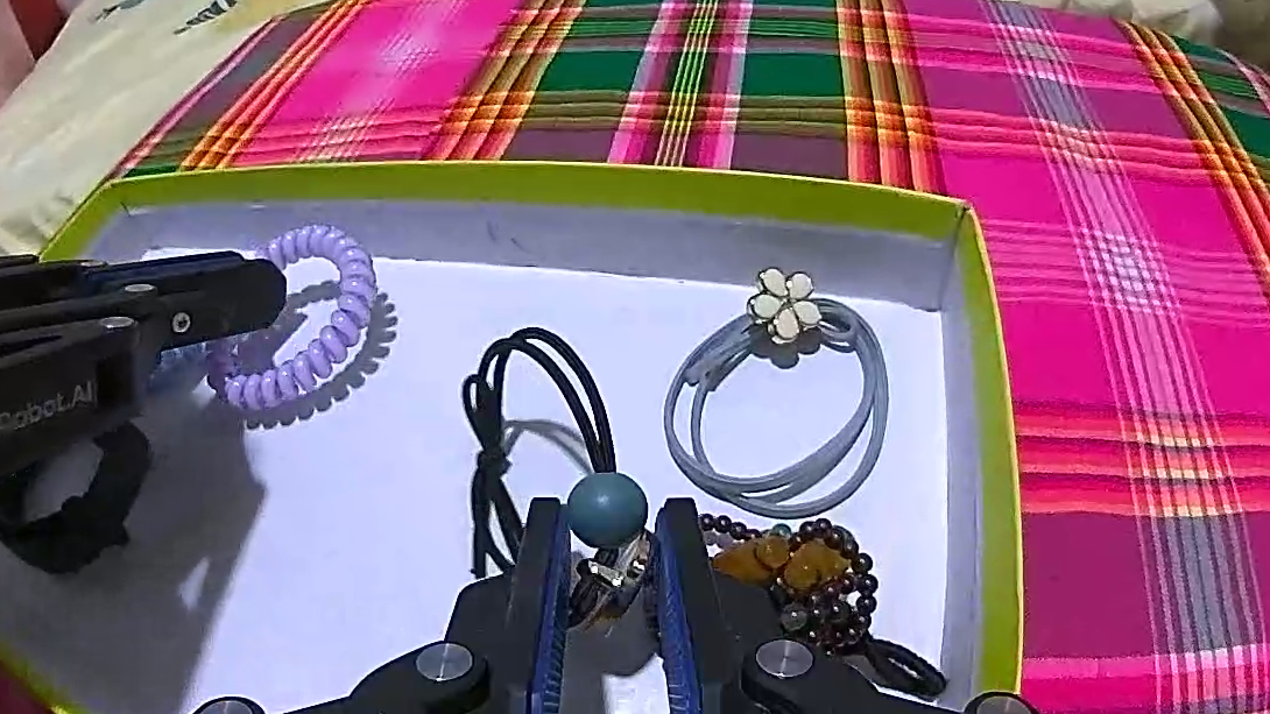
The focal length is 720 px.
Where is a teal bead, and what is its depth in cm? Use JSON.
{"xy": [607, 509], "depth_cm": 11.0}
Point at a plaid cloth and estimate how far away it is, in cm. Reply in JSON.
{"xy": [1215, 442], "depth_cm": 12.9}
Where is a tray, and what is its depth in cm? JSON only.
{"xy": [303, 551], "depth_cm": 14.6}
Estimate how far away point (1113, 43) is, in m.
0.240
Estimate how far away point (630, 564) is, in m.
0.114
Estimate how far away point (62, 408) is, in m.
0.089
